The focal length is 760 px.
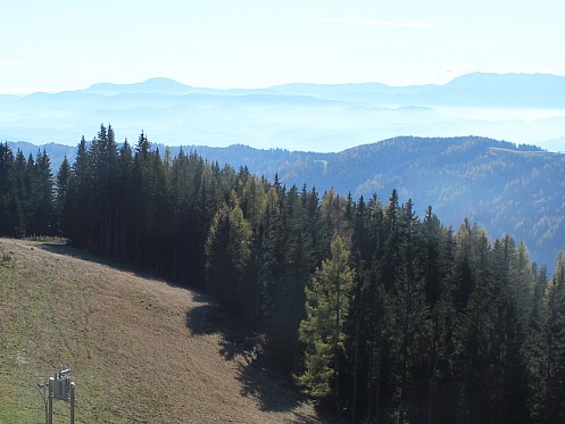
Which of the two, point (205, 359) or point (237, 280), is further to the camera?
point (237, 280)

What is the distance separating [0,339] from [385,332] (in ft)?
101

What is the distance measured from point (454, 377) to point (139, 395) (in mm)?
26307

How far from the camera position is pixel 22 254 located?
232ft

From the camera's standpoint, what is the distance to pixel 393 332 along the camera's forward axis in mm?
63769

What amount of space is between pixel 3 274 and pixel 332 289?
28111 mm

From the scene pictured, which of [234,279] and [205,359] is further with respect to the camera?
[234,279]

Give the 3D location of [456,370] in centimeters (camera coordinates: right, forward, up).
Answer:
(1329, 6240, -1250)

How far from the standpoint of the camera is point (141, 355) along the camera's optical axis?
186 ft

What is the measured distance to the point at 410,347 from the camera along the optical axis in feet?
207

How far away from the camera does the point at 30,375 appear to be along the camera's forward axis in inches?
1803

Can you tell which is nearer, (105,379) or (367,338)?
(105,379)

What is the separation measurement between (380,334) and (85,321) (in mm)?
23872

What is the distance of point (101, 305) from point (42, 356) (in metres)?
14.7

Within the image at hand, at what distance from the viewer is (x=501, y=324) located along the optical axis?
61721 millimetres

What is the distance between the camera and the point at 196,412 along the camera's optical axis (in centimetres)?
4941

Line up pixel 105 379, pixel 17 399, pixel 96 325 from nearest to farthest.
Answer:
1. pixel 17 399
2. pixel 105 379
3. pixel 96 325

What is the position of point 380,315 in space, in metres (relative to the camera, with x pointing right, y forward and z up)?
(7.70, 64.04, -8.54)

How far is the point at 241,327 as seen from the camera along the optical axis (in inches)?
2947

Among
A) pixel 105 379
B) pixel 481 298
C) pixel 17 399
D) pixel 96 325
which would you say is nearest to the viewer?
pixel 17 399

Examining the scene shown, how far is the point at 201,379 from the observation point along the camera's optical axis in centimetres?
5707

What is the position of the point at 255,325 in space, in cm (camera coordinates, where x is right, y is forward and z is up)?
(-291, 7730, -1162)

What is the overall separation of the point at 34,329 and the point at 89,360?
17.3 feet
